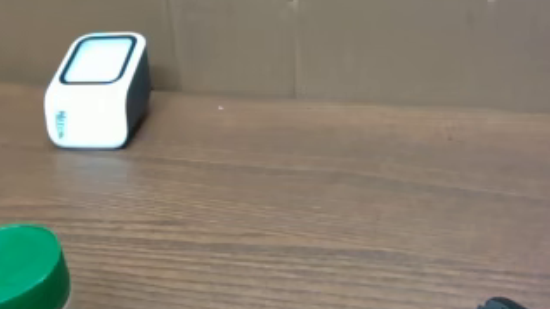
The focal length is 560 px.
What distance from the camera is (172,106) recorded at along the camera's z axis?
2.144ft

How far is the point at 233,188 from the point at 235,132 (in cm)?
11.0

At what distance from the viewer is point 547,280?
0.380m

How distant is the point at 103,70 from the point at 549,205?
1.373 feet

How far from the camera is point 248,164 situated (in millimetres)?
524

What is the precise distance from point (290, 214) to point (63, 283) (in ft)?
0.693

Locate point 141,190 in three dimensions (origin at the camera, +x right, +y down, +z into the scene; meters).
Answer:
(-0.119, 0.031, 0.490)

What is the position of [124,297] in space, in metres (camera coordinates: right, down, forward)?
(-0.102, 0.096, 0.374)

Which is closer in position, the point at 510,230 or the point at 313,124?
the point at 510,230

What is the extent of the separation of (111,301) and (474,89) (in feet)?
1.378

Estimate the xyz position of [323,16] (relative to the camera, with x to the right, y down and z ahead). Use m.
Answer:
(0.050, -0.148, 0.604)

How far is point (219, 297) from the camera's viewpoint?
37.2 centimetres

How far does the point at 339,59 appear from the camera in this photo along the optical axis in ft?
2.046

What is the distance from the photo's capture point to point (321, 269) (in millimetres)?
394

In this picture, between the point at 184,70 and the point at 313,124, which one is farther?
the point at 184,70

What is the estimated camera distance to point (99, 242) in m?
0.428

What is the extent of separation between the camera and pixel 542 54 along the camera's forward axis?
1.857 feet

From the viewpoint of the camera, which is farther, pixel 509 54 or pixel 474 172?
pixel 509 54

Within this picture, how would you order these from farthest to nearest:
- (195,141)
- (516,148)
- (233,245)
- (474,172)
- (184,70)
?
(184,70) → (195,141) → (516,148) → (474,172) → (233,245)

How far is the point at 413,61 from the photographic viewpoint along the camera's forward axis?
23.74 inches

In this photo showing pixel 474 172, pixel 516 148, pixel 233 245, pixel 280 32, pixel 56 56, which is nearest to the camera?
pixel 233 245

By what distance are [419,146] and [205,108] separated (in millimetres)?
240

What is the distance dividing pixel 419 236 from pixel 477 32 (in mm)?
251
